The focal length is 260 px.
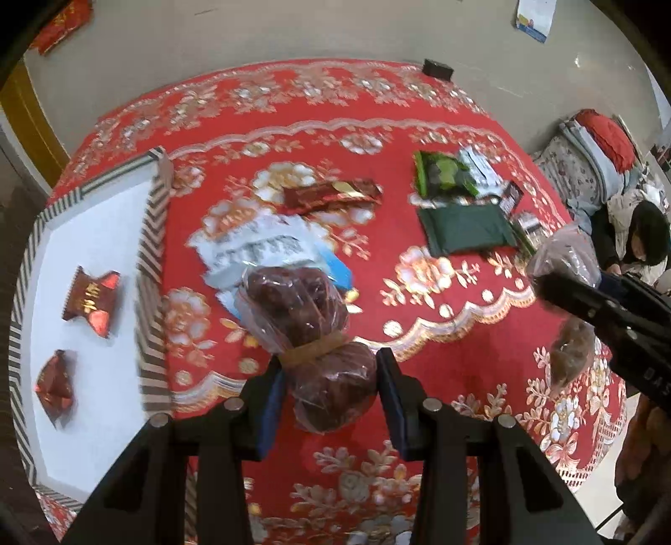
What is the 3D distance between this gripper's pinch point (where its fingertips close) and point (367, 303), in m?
0.065

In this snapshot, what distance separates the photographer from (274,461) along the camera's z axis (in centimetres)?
13.7

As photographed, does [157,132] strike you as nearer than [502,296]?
No

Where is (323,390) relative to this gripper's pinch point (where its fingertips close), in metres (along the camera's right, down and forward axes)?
(-0.003, 0.001, -0.045)

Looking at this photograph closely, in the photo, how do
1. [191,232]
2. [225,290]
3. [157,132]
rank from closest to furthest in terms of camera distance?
1. [225,290]
2. [191,232]
3. [157,132]

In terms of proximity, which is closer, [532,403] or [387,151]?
[532,403]

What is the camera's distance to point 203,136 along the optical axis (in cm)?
25.0

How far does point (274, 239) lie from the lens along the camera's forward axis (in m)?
0.166

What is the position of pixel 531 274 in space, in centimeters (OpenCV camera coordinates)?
(12.3, -0.8, 12.4)

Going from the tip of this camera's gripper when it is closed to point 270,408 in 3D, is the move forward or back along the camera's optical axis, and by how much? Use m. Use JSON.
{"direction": "back", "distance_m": 0.054}

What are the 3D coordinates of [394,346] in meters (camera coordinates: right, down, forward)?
(0.044, 0.040, 0.174)

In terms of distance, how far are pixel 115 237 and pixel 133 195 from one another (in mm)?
54

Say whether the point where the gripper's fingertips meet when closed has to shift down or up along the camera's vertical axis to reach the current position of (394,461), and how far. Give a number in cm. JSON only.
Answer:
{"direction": "down", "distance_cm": 8.3}

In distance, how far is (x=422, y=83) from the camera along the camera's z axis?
1.226 feet

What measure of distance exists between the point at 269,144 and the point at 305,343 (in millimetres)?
241

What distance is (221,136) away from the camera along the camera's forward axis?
0.250 meters

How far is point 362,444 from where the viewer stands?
0.146m

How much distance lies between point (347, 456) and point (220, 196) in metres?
0.236

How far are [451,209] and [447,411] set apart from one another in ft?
0.649

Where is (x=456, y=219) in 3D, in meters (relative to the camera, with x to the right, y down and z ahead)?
(0.114, -0.063, 0.210)

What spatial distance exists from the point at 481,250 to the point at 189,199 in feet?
0.929

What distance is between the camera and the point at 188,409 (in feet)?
0.467

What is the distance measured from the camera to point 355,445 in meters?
0.146

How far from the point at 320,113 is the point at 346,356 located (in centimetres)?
31.4

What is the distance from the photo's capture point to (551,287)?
109mm

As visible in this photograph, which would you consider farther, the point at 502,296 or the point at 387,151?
the point at 387,151

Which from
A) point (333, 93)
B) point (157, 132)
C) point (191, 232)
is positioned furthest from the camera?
point (333, 93)
